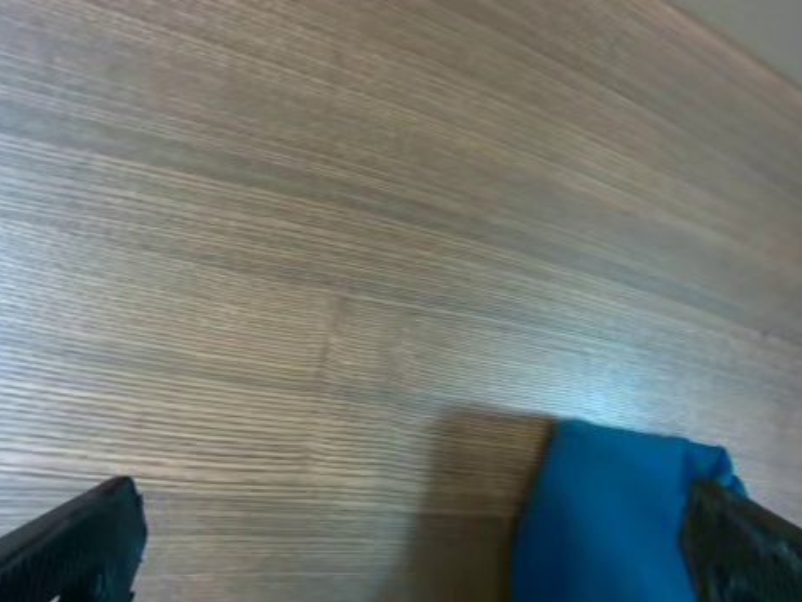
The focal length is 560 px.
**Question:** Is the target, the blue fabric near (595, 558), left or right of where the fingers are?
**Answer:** right

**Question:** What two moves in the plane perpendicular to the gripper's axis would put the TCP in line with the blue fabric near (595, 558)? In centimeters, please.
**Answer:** right: 9.4 cm; down: 17.1 cm

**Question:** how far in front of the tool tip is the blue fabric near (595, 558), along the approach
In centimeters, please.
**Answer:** 13.1 cm

